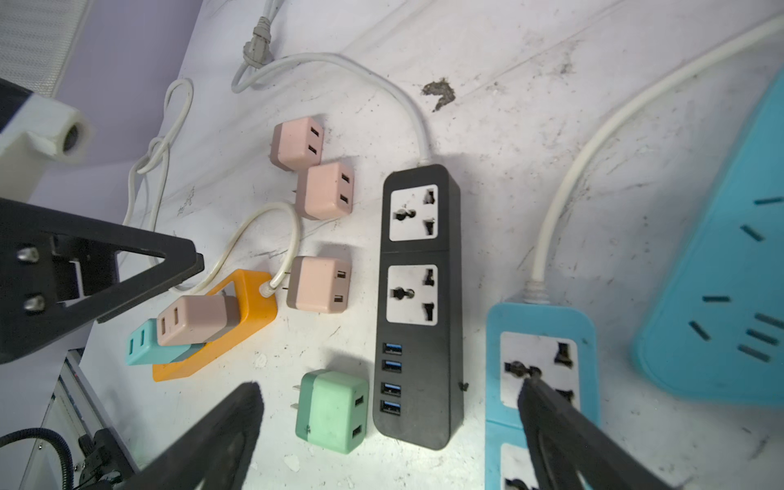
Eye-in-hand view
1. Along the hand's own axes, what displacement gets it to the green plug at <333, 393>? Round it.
Using the gripper's own axes, the move from the fingertips to the green plug at <333, 393> is 4 cm to the left, 9 cm down and 6 cm forward.
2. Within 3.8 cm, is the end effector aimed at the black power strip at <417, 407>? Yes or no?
No
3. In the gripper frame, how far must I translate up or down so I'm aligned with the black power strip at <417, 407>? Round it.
The up/down move of the end effector in its own frame that lines it up with the black power strip at <417, 407> is 6 cm down.
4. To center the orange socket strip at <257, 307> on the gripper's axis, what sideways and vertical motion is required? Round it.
The sideways and vertical offset from the gripper's axis to the orange socket strip at <257, 307> is 12 cm to the left and 8 cm down.
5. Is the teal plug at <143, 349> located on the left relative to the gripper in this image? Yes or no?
Yes
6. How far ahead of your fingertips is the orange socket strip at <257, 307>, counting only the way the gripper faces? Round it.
14 cm from the fingertips.
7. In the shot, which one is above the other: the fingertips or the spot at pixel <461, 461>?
In the shot, the fingertips are above the spot at pixel <461, 461>.
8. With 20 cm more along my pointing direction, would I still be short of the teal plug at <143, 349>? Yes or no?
No
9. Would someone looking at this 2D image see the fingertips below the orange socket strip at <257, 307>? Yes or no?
Yes.
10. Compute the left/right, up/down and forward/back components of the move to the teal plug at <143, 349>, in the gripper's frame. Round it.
Measured from the fingertips in the gripper frame, the teal plug at <143, 349> lies 20 cm to the left, 9 cm down and 10 cm forward.
